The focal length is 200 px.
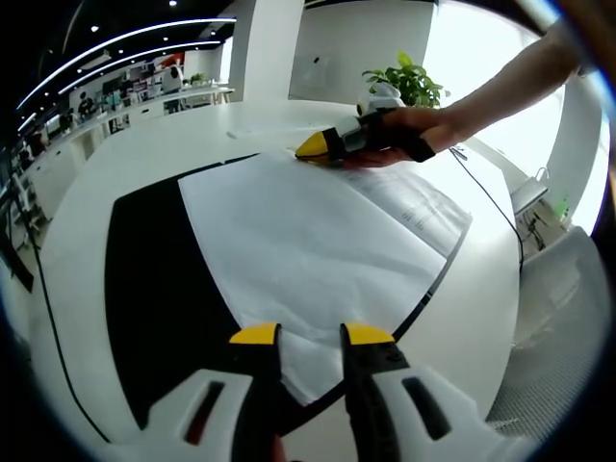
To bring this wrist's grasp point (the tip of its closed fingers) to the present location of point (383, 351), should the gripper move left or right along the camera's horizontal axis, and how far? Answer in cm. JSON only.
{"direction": "right", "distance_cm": 2.9}

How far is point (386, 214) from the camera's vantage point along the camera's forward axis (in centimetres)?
22.4

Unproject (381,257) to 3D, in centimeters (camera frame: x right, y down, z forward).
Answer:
(6.5, 2.4, 17.7)

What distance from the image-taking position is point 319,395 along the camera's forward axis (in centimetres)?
9.2

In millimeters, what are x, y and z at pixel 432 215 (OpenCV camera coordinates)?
(166, -22, 241)

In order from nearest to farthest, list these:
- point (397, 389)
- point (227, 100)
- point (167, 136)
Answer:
point (397, 389), point (167, 136), point (227, 100)

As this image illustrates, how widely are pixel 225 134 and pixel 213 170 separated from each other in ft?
0.664

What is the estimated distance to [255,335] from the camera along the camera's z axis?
0.304 ft

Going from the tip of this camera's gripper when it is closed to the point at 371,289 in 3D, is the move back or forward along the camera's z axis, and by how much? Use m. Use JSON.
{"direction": "forward", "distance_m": 0.037}

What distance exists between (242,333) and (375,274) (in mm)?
116

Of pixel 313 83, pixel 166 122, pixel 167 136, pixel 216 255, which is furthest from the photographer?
pixel 313 83

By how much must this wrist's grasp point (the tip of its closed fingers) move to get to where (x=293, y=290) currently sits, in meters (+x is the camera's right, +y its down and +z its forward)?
(-0.017, -0.015, 0.030)

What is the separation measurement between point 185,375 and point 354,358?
4.18 inches

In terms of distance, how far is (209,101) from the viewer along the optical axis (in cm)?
298.5

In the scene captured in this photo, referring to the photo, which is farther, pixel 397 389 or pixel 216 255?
pixel 216 255

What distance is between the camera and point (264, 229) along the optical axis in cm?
18.8

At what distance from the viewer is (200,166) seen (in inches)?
10.81

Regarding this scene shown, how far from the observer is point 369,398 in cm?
4.8

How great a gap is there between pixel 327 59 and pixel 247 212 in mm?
3352

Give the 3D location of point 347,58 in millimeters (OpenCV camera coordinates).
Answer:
(539, -2510, 2109)

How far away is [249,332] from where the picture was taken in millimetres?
94

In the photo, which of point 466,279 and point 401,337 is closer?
point 401,337

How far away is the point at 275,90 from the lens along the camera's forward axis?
94.45 inches

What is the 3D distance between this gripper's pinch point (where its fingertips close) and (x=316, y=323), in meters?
0.013

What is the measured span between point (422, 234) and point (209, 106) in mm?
972

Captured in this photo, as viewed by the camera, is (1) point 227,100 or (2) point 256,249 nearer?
(2) point 256,249

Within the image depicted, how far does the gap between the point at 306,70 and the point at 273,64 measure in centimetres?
79.9
